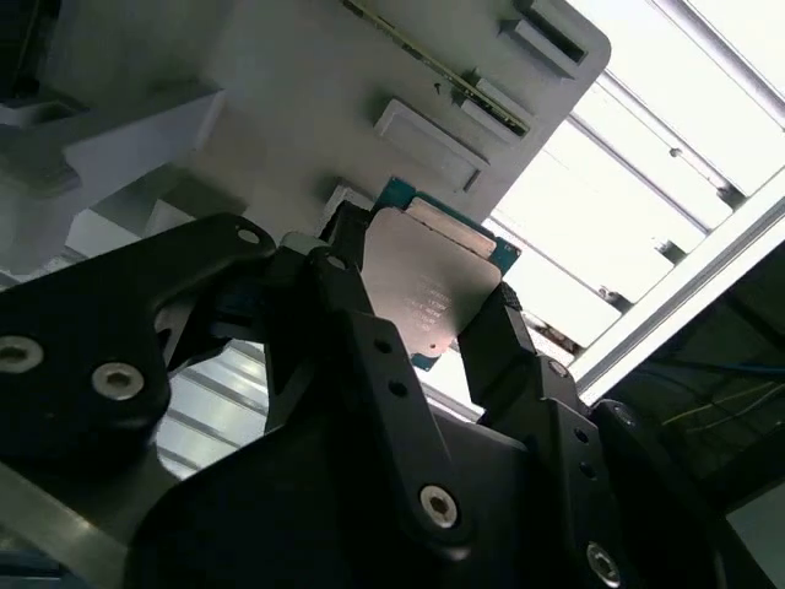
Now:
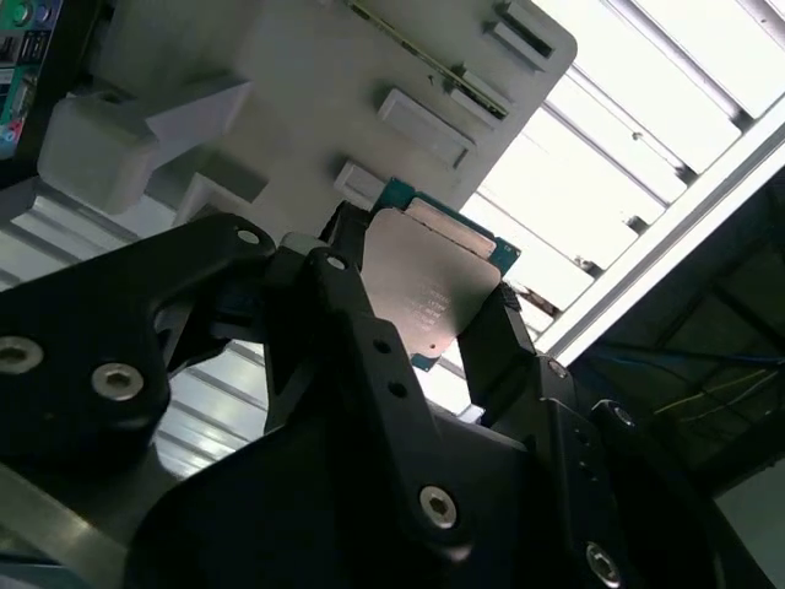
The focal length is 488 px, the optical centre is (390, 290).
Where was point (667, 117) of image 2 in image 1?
[712, 131]
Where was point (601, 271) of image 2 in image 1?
[630, 305]
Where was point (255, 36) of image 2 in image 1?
[229, 36]
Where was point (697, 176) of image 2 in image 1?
[744, 198]
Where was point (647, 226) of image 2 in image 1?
[683, 254]
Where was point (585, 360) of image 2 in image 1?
hidden
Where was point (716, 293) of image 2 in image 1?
[727, 302]
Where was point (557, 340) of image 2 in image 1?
[580, 377]
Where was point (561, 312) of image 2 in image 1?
[583, 349]
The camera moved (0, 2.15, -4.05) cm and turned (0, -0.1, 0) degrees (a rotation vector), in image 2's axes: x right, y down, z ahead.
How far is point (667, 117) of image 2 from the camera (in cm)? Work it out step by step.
In image 1: (712, 131)
Lens distortion: small
With the camera's turn undone = (712, 131) rotated by (0, 0.1, 0) degrees = (713, 131)
Parallax in x = 713 - 667 = 46 px
Pixels from centre = 713 - 390 = 323 px
Depth = (focal length · move right - pixels from centre · move ahead) / parallax = (488 · 0 - 323 · (-4.05)) / 46 = (0 - (-1308.15)) / 46 = 1308.15 / 46 = 28.4 cm
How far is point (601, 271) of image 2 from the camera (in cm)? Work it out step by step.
In image 1: (630, 305)
Lens distortion: small
With the camera's turn undone = (630, 305) rotated by (0, 0.1, 0) degrees = (631, 305)
Parallax in y = 305 - 271 = 34 px
Pixels from centre = 305 - 290 = 15 px
Depth = (focal length · move down - pixels from centre · move ahead) / parallax = (488 · 2.15 - 15 · (-4.05)) / 34 = (1049.2 - (-60.75)) / 34 = 1109.95 / 34 = 32.6 cm
